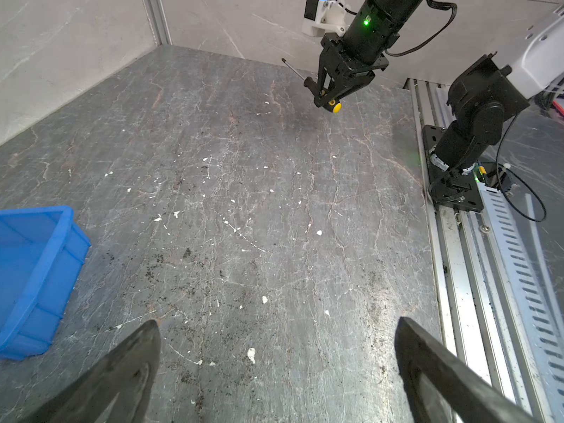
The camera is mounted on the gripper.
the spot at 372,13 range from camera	11.2 in
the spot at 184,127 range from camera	18.4 in
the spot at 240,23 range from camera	24.4 in
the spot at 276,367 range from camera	9.5 in
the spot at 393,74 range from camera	25.0 in
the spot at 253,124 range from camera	19.1 in
